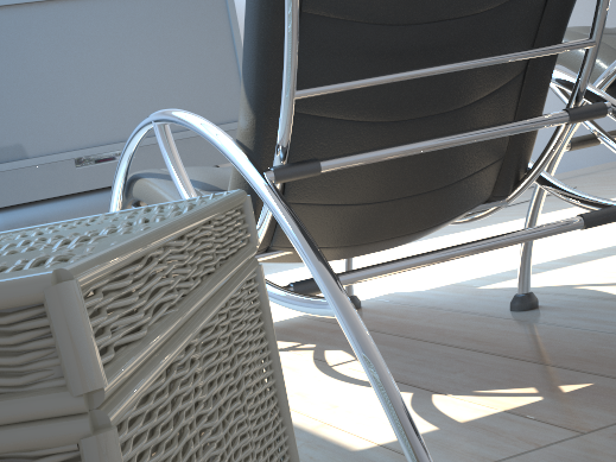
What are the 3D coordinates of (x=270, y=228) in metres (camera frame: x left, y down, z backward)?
(0.08, 0.00, -2.07)

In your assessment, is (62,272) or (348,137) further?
(348,137)

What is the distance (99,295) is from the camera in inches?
24.7

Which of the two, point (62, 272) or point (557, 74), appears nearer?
point (62, 272)

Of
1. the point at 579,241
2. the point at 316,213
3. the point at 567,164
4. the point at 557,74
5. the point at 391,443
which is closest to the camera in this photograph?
the point at 391,443

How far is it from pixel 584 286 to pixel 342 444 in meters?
1.35

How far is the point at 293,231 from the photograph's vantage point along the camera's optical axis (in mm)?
1693

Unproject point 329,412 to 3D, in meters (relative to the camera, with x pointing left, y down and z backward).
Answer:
(-0.04, 0.37, -2.15)

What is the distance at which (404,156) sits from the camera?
6.32ft

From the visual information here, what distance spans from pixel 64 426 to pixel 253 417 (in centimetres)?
56

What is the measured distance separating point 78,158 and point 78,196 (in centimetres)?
18

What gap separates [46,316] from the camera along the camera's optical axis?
0.59m

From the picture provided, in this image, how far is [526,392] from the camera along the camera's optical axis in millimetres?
2073

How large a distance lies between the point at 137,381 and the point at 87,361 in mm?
94

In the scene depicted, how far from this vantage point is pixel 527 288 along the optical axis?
2.85 metres

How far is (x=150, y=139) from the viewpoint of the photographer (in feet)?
16.7

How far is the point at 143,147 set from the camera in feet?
16.6

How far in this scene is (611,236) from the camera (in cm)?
392

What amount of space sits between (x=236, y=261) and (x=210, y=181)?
1.36m

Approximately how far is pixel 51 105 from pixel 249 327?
3.90 metres

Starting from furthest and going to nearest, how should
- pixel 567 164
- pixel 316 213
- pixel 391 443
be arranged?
pixel 567 164 > pixel 316 213 > pixel 391 443

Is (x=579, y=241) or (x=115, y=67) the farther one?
(x=115, y=67)

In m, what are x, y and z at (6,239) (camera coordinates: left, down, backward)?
(0.33, 0.01, -1.14)
